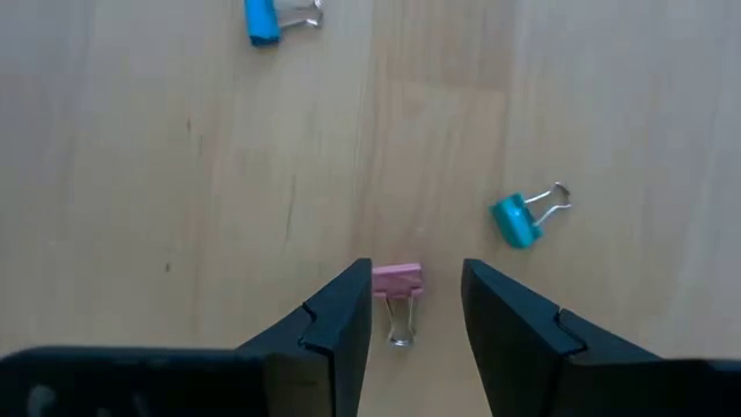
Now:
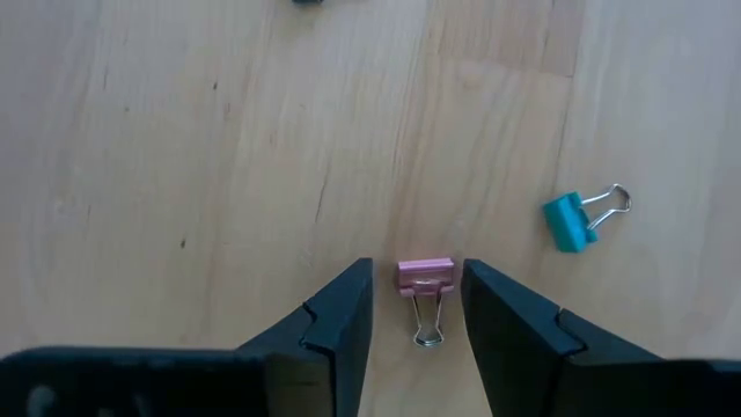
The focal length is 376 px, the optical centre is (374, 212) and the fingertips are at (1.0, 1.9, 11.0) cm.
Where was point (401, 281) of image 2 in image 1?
[374, 285]
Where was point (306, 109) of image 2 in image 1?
[271, 137]
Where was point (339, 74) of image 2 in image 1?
[298, 105]
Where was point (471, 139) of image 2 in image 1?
[421, 152]
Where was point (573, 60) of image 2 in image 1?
[506, 79]
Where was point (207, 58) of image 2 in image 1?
[181, 101]
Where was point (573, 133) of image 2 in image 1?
[512, 142]
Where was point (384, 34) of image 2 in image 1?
[335, 68]
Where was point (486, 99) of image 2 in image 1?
[431, 115]
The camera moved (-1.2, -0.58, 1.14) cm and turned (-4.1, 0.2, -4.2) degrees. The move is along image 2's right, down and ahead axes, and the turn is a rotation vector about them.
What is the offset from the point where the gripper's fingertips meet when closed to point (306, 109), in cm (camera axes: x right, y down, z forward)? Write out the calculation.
Match in image 1: (271, 137)
Lens distortion: small
With the camera's turn undone = (271, 137) rotated by (4.1, -0.2, 4.2) degrees = (275, 101)
Parallax in x = 275 - 306 = -31 px
Pixels from centre = 275 - 374 = -99 px
Depth = (focal length · move right - pixels from centre · move ahead) / parallax = (376 · (-1.2) - (-99) · 1.14) / (-31) = (-451.2 - (-112.86)) / (-31) = -338.34 / (-31) = 10.9 cm
Right of the camera = (x - centre x) · depth / focal length = (306 - 374) · 10.9 / 376 = -2.0 cm
Down from the camera = (y - centre y) · depth / focal length = (109 - 212) · 10.9 / 376 = -3.0 cm
From the fingertips = (right, down, depth) - fingertips = (-2.0, -3.0, 10.9) - (1.0, 1.9, 11.0) = (-3.0, -4.9, -0.1) cm
If I closed now, would that point be between the fingertips? no
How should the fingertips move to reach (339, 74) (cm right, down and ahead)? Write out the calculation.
Match in image 1: (298, 105)
Lens distortion: small
With the camera's turn undone = (298, 105) rotated by (4.1, -0.2, 4.2) degrees = (304, 70)
Parallax in x = 304 - 339 = -35 px
Pixels from centre = 304 - 374 = -70 px
Depth = (focal length · move right - pixels from centre · move ahead) / parallax = (376 · (-1.2) - (-70) · 1.14) / (-35) = (-451.2 - (-79.8)) / (-35) = -371.4 / (-35) = 10.6 cm
Right of the camera = (x - centre x) · depth / focal length = (339 - 374) · 10.6 / 376 = -1.0 cm
Down from the camera = (y - centre y) · depth / focal length = (74 - 212) · 10.6 / 376 = -3.9 cm
From the fingertips = (right, down, depth) - fingertips = (-1.0, -3.9, 10.6) - (1.0, 1.9, 11.0) = (-2.0, -5.8, -0.4) cm
If I closed now, would that point be between the fingertips? no
